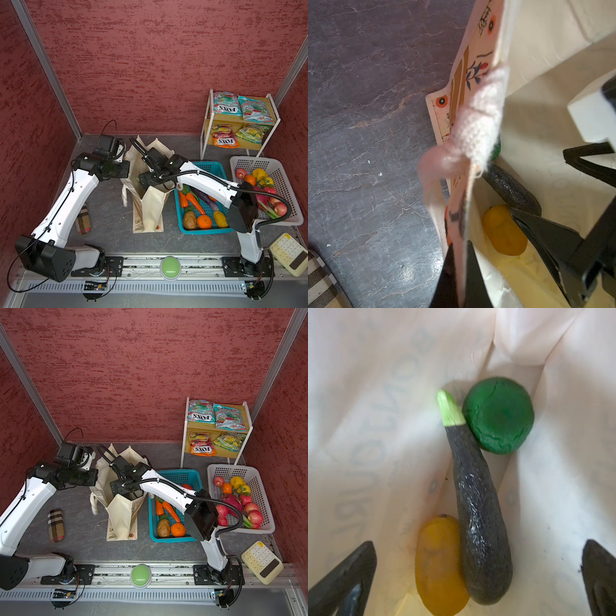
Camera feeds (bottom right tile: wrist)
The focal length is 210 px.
(1) Advance the TCP 5.3 cm along its approach direction: would it remain short of the dark vegetable near <477, 512>? Yes or no?
Solution: Yes
